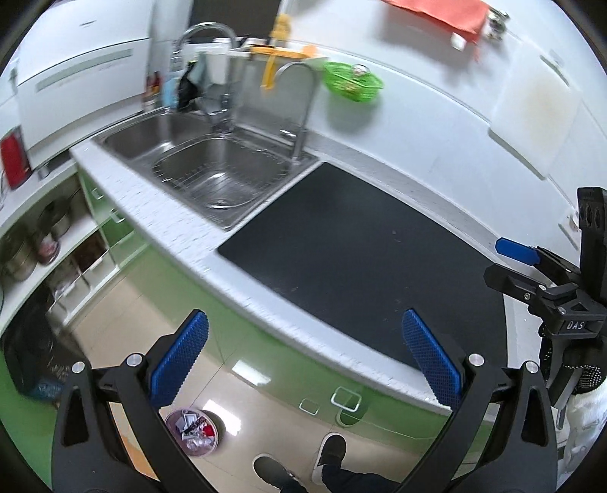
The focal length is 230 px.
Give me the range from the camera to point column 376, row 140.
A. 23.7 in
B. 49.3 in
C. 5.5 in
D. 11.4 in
A.
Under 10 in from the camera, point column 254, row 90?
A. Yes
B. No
B.
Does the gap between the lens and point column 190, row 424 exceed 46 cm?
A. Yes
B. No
A.
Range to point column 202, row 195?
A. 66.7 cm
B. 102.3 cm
A.
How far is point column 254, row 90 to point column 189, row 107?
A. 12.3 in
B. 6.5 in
A.
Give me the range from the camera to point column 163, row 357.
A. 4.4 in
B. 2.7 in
B.
